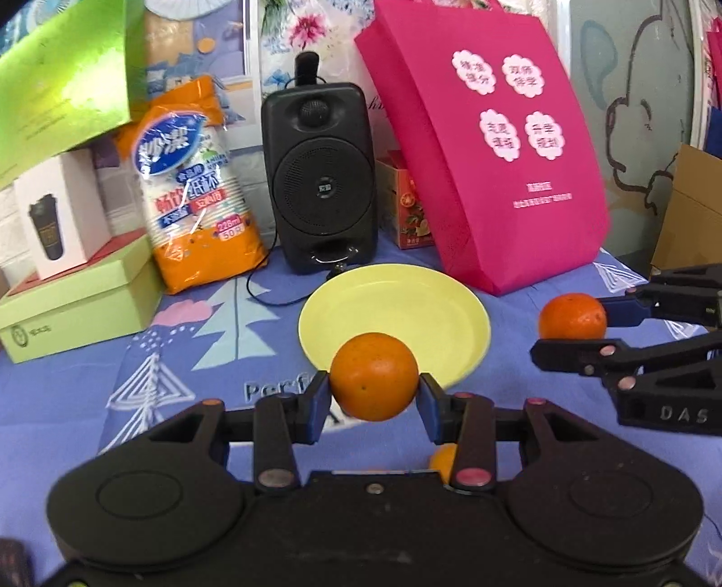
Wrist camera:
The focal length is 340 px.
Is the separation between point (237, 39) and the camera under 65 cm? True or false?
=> true
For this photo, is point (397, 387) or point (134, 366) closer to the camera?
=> point (397, 387)
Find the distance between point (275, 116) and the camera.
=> 31.9 cm
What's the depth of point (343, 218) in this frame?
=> 39.4 cm
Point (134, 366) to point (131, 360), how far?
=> 1.3 cm
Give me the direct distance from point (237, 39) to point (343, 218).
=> 30.7 cm
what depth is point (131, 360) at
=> 29.3 cm
